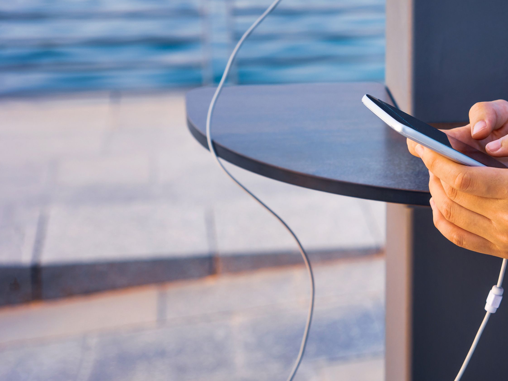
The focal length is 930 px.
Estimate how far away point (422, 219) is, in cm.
117.7
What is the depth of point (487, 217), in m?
0.778
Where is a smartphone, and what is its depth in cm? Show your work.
Pixel: (430, 134)
Endpoints: (361, 100), (506, 167)
Span in pixels = sqrt((506 - 361)^2 + (167 - 100)^2) = 160 px
Real span ≈ 13.9 cm
Depth = focal length * real span / span in pixels = 930 * 13.9 / 160 = 80.8 cm
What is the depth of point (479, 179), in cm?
75.0
